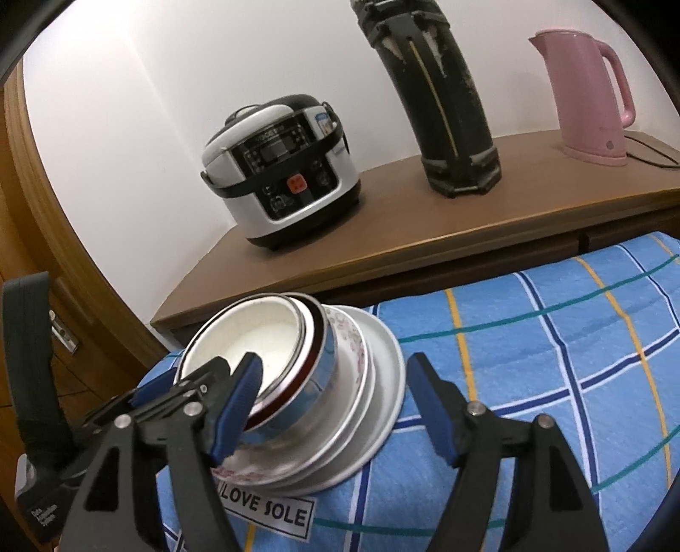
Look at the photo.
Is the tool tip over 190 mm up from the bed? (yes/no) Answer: No.
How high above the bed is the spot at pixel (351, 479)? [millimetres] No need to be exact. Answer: 0
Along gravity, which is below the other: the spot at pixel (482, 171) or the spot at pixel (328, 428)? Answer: spot at pixel (328, 428)
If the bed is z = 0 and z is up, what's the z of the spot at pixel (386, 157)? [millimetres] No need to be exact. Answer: 52
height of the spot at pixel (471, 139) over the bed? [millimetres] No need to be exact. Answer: 112
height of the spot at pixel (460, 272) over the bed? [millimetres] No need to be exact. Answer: 0
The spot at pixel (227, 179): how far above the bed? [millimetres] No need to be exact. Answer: 175
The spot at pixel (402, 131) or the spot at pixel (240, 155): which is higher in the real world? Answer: spot at pixel (240, 155)
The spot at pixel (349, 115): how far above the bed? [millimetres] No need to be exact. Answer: 180
